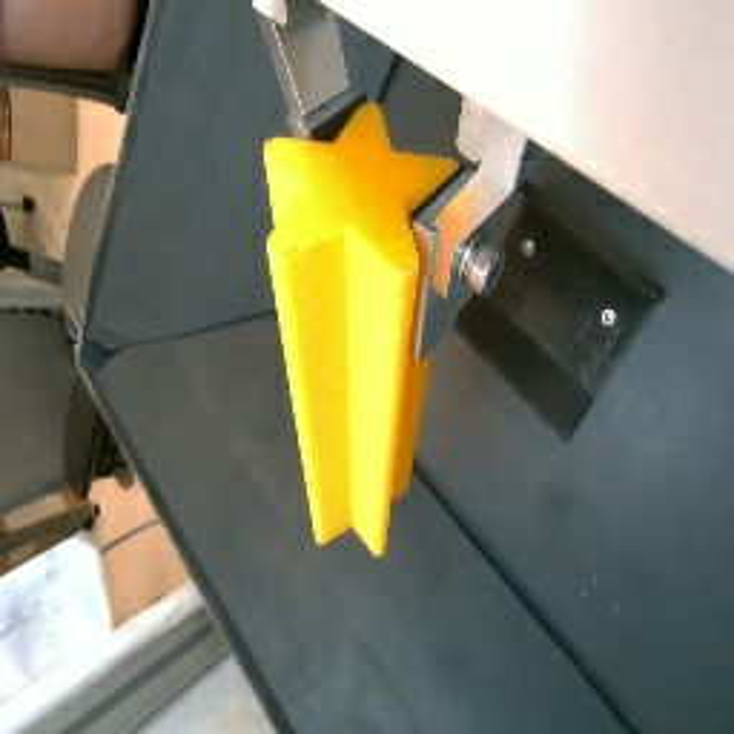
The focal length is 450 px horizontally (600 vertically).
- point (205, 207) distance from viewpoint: 475 mm
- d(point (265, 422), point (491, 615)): 264 mm
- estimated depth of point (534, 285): 380 mm
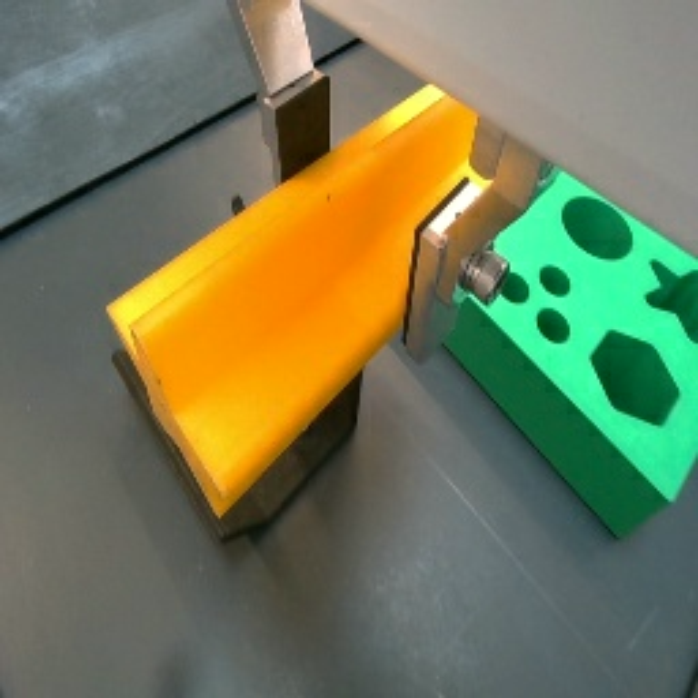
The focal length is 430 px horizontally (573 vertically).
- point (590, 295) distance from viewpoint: 291 mm
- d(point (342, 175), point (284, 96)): 29 mm
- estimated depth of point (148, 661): 227 mm
